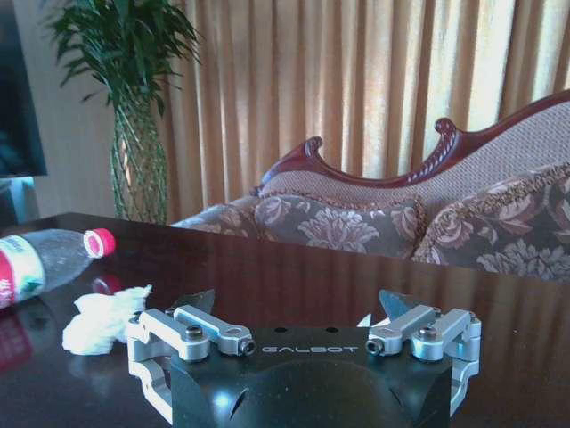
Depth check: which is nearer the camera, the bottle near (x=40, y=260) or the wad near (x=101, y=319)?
Of the two, the bottle near (x=40, y=260) and the wad near (x=101, y=319), the one nearest the camera is the wad.
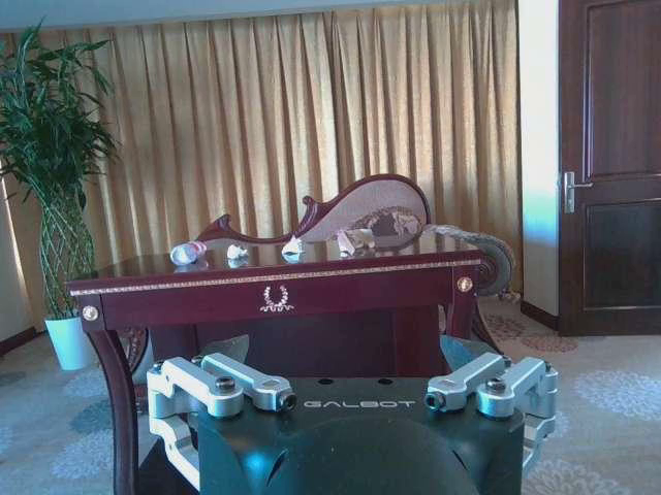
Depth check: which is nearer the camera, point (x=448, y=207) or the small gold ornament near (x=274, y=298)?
Of the two, point (x=448, y=207) and the small gold ornament near (x=274, y=298), the one nearest the camera is the small gold ornament near (x=274, y=298).
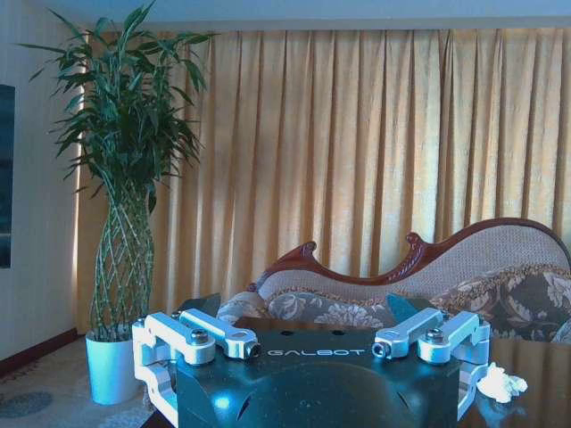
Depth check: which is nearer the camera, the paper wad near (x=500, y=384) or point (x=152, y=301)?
Of the two, the paper wad near (x=500, y=384) and point (x=152, y=301), the one nearest the camera is the paper wad near (x=500, y=384).
